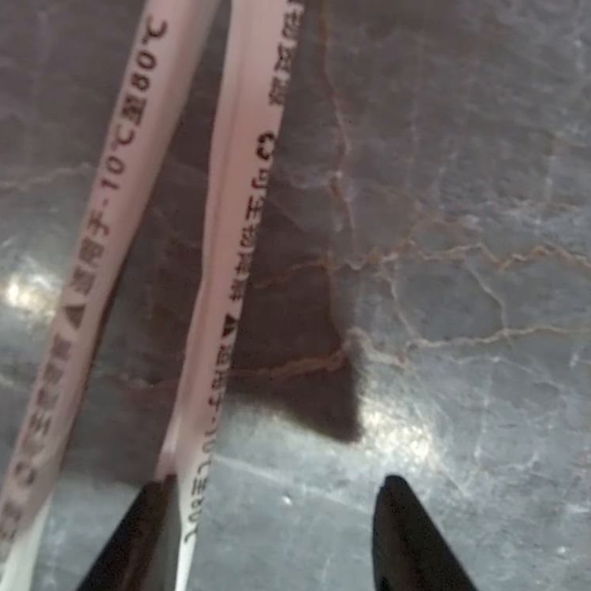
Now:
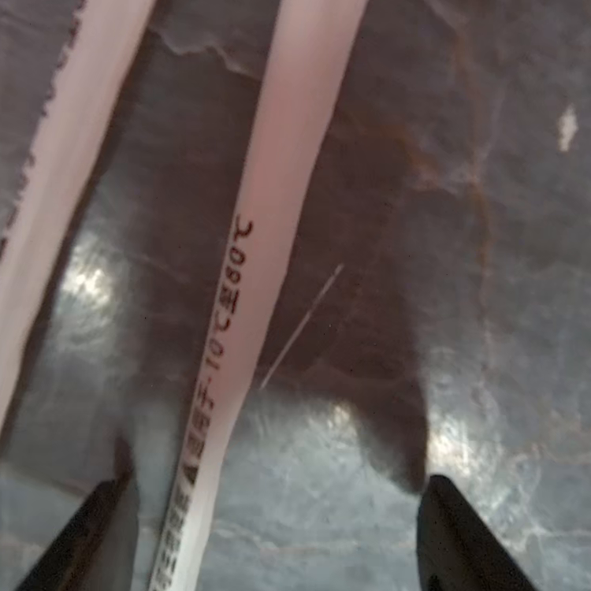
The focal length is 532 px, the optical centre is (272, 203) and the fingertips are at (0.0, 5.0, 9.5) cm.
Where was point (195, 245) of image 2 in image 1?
[18, 24]
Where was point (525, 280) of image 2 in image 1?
[368, 49]
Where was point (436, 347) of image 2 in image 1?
[288, 133]
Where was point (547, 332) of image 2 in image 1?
[398, 110]
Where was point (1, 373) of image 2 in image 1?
out of view
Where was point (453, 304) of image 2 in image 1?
[301, 82]
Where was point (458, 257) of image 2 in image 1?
[299, 26]
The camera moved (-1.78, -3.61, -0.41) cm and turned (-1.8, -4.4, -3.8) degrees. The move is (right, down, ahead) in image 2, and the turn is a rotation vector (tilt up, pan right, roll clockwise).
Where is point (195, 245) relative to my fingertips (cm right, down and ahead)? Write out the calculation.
Same point in image 1: (18, 24)
Lens distortion: small
Corrected for the turn = (18, 24) rotated by (1.8, 4.4, 3.8) degrees = (76, -4)
Disparity in y = -4 - 245 = -249 px
Pixels from centre = -4 - 203 = -207 px
Depth = (focal length * move down - pixels from centre * move ahead) / disparity = (532 * (-3.61) - (-207) * (-0.41)) / (-249) = (-1920.52 - 84.87) / (-249) = -2005.39 / (-249) = 8.1 cm
Right of the camera = (x - centre x) * depth / focal length = (195 - 272) * 8.1 / 532 = -1.2 cm
Down from the camera = (y - centre y) * depth / focal length = (245 - 203) * 8.1 / 532 = 0.6 cm
Offset = (right, down, depth) - fingertips = (-1.2, 0.6, 8.1) - (0.0, 5.0, 9.5) = (-1.2, -4.4, -1.4) cm
Between the fingers? no
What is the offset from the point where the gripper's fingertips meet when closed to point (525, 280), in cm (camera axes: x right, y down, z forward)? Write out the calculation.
Same point in image 1: (368, 49)
Lens distortion: small
Corrected for the turn = (368, 49) rotated by (1.8, 4.4, 3.8) degrees = (423, 36)
Disparity in y = 36 - 280 = -244 px
Pixels from centre = 36 - 203 = -167 px
Depth = (focal length * move down - pixels from centre * move ahead) / disparity = (532 * (-3.61) - (-167) * (-0.41)) / (-244) = (-1920.52 - 68.47) / (-244) = -1988.99 / (-244) = 8.2 cm
Right of the camera = (x - centre x) * depth / focal length = (525 - 272) * 8.2 / 532 = 3.9 cm
Down from the camera = (y - centre y) * depth / focal length = (280 - 203) * 8.2 / 532 = 1.2 cm
Offset = (right, down, depth) - fingertips = (3.9, 1.2, 8.2) - (0.0, 5.0, 9.5) = (3.9, -3.8, -1.3) cm
Between the fingers? no
